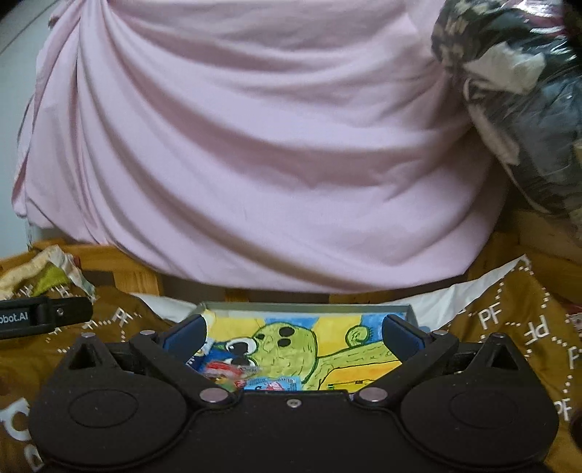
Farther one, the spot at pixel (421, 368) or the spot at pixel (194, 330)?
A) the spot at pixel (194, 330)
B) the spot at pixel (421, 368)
A
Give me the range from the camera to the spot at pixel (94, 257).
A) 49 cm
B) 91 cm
A
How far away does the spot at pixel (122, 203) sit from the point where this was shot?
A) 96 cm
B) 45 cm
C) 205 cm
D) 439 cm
B
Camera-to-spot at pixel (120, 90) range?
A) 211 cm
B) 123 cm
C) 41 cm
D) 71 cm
C
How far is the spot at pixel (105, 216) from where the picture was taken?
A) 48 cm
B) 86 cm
A
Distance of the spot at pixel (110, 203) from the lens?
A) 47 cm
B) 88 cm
A
